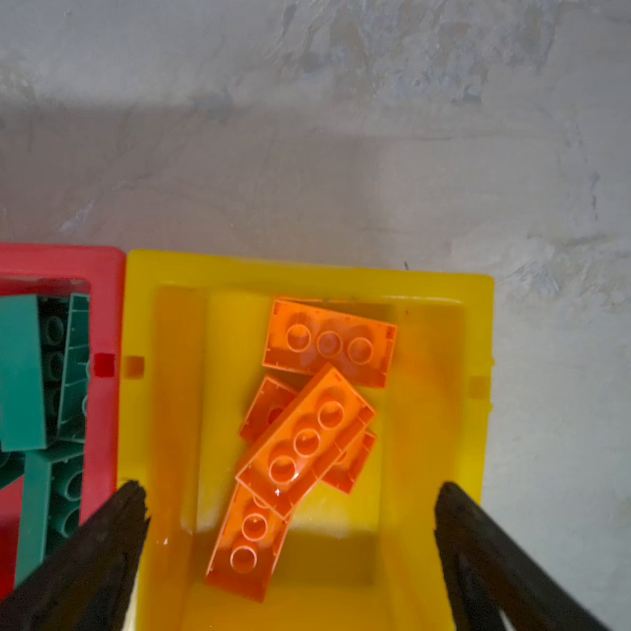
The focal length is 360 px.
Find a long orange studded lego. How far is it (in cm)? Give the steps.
Pixel: (315, 336)
Edges: (268, 331), (391, 357)
Size in the image = √((391 - 268)² + (357 - 331)²) = 126 px
Actual size ≈ 6.3 cm
Depth = focal length · actual size / size in the image = 360 · 6.3 / 126 = 18.0 cm
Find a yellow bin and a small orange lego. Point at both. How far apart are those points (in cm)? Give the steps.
Yellow bin: pixel (357, 570), depth ≈ 19.2 cm
Small orange lego: pixel (252, 533), depth ≈ 17.7 cm
Offset across the image ≈ 6.2 cm
Depth offset = 19.2 - 17.7 = 1.5 cm
Distance = √(offset across the image² + depth offset²) = √(6.2² + 1.5²) = 6.4 cm
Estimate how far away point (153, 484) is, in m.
0.12
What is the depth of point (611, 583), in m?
0.20
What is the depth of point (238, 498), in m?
0.18
